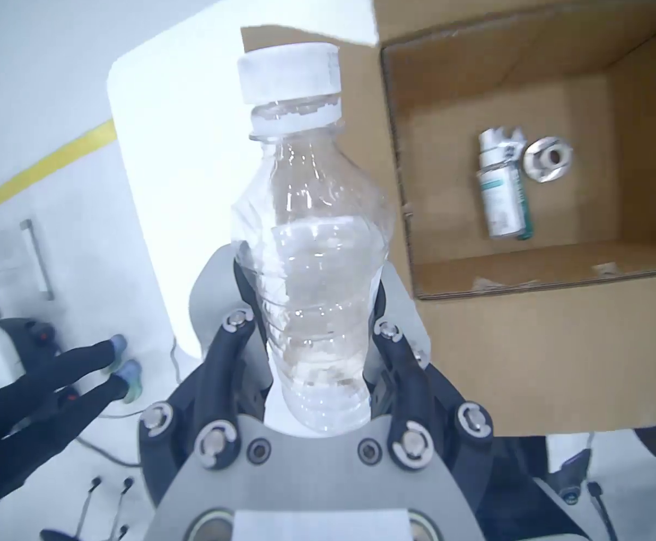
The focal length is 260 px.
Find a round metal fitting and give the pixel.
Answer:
[548,159]

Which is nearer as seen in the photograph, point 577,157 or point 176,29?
point 577,157

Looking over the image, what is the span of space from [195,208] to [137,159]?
15.8 cm

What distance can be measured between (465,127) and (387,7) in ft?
0.70

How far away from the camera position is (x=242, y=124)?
1.366ft

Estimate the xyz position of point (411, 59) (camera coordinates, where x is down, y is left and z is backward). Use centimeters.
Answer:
(-18.8, -7.5, -22.4)

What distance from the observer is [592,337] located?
21.0cm

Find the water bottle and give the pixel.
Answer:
(311, 234)

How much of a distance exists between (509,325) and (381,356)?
0.19m

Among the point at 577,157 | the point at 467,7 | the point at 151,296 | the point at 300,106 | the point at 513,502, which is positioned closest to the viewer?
the point at 300,106

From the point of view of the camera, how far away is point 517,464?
0.66 meters

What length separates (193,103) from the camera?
426 mm

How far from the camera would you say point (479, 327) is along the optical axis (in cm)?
23.0

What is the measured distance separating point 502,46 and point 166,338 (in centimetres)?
152.5

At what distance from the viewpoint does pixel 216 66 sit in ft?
1.34

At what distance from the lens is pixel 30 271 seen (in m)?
1.37

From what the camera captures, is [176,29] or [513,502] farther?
[513,502]

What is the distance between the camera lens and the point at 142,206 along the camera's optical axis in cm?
48.0

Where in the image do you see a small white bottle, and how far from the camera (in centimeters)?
[502, 194], 33.5 centimeters

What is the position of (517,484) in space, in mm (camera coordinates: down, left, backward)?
(545, -485, -634)
